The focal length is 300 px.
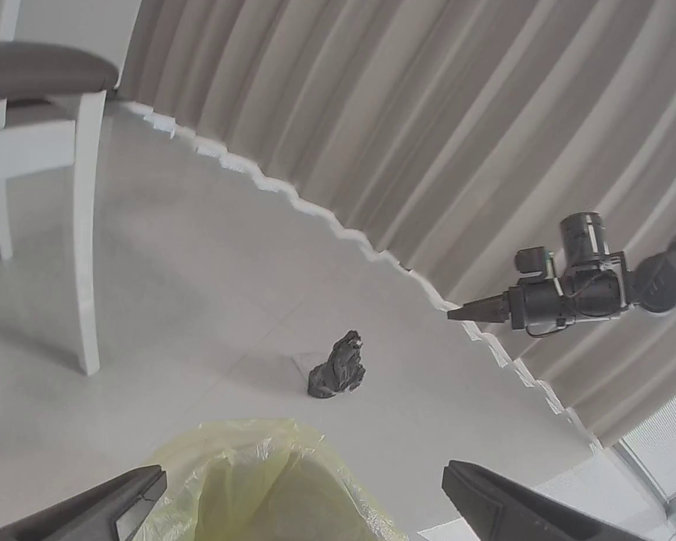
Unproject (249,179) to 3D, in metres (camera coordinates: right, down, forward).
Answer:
(-0.405, -0.438, 1.387)

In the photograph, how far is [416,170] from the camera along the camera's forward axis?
118.1 centimetres

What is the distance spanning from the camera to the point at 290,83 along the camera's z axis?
4.098 feet

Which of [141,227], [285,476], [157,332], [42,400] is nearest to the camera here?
[285,476]

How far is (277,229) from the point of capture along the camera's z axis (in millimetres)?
1101

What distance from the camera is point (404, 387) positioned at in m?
0.76

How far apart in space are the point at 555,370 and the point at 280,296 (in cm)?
125.8

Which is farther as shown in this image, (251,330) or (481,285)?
(481,285)

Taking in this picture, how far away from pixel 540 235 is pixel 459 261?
0.35 meters

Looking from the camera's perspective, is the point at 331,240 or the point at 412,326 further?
the point at 331,240

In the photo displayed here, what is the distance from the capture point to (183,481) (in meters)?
0.16

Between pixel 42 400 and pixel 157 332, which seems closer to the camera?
pixel 42 400

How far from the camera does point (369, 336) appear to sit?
33.97 inches

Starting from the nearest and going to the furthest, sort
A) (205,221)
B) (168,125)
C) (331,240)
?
(205,221) < (331,240) < (168,125)

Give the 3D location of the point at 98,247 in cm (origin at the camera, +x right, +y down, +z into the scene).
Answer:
(-57.1, -7.6, 59.8)

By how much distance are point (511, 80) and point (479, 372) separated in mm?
1091

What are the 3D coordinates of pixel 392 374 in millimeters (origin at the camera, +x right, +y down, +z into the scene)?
(153, 274, 784)

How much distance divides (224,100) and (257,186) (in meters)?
0.49

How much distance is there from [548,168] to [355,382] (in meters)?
1.05

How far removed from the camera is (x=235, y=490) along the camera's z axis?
204 millimetres

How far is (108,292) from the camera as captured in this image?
517 millimetres

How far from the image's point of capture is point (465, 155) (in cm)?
112.9

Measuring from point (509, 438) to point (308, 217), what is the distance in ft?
3.74
